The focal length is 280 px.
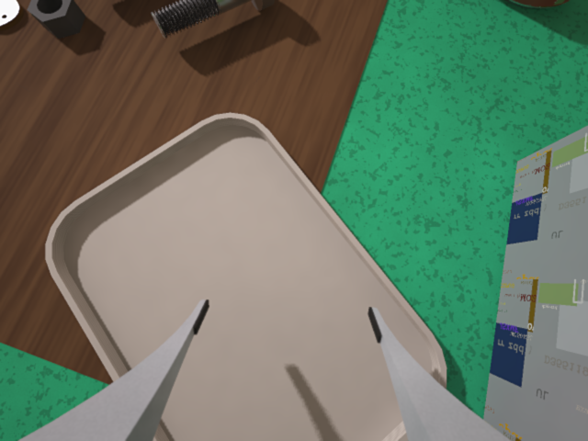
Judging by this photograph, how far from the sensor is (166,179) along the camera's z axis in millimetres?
175

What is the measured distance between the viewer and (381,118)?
0.631 feet

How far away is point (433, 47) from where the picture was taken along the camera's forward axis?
20.6cm

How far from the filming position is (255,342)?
0.513ft

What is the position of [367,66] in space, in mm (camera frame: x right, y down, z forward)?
(53, -111, 201)

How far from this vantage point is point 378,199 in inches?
7.08

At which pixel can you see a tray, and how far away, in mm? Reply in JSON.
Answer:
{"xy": [257, 282], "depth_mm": 163}

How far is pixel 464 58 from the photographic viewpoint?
205 millimetres

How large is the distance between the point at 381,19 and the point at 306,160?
12.9 centimetres

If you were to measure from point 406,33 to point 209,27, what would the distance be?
0.477 feet

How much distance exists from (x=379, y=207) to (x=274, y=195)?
6.8 centimetres

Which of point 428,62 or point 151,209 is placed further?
point 428,62

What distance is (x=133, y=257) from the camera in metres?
0.164

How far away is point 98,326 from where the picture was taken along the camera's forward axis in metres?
0.154

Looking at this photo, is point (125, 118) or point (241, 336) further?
point (125, 118)

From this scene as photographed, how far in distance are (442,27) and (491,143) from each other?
98 mm

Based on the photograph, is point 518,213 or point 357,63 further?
point 357,63

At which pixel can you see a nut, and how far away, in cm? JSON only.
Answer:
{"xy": [59, 20], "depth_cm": 18.7}

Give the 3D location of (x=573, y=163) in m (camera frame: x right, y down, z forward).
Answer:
(0.146, -0.030, 0.145)
